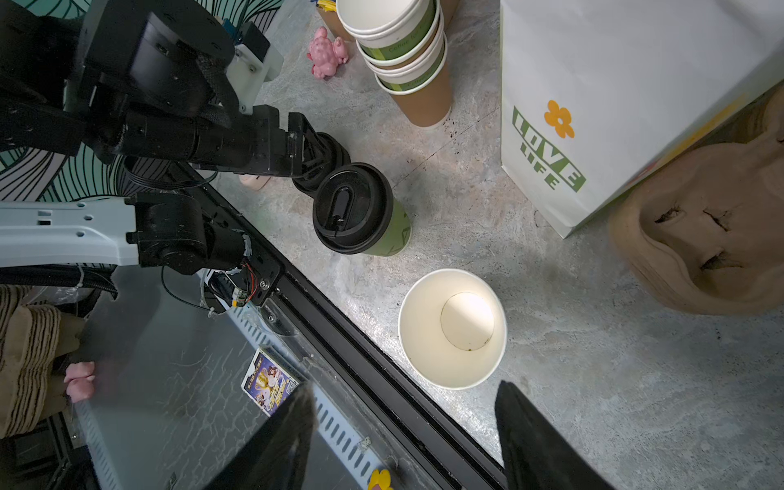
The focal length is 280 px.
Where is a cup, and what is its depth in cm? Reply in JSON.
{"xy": [450, 320], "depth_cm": 32.7}
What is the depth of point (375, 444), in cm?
32.6
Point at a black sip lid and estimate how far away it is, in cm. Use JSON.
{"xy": [352, 201], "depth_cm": 26.1}
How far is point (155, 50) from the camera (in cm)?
18.2
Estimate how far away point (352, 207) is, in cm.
26.1
